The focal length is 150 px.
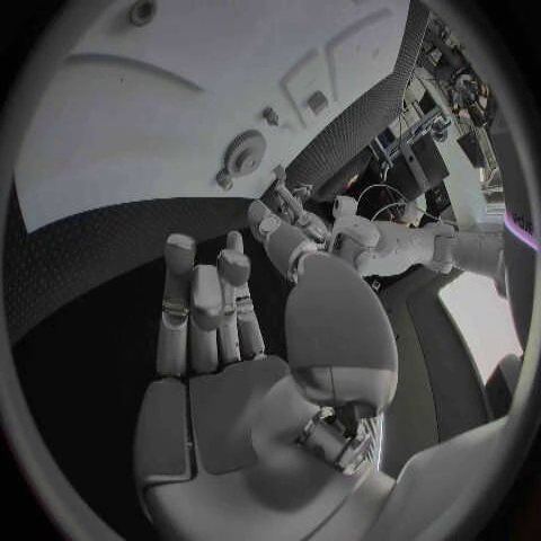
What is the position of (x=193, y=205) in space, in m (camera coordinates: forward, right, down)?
(0.214, -0.115, -0.081)

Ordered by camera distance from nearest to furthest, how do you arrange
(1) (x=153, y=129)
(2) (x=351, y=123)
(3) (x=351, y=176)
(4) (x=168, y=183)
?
(1) (x=153, y=129) → (4) (x=168, y=183) → (2) (x=351, y=123) → (3) (x=351, y=176)

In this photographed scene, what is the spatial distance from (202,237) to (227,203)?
91 millimetres

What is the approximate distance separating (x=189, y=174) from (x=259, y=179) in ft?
0.51

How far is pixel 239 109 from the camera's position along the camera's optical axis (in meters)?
0.12

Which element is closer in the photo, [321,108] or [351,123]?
[321,108]

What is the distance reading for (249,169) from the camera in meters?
0.19

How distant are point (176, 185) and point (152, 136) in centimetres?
6.7

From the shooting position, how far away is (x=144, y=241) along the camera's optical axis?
0.19 meters

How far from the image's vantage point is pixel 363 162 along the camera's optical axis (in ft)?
3.60

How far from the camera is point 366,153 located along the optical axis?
102.8 centimetres

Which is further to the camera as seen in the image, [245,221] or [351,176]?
[351,176]

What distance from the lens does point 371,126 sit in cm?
34.1

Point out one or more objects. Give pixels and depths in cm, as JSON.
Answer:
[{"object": "disc", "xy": [245, 151], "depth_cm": 16.8}]

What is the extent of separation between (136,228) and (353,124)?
0.49m

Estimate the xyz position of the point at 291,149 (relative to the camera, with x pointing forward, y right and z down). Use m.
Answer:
(0.249, 0.047, -0.182)

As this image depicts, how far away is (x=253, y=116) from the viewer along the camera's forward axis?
0.14 meters

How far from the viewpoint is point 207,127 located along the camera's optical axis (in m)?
0.12
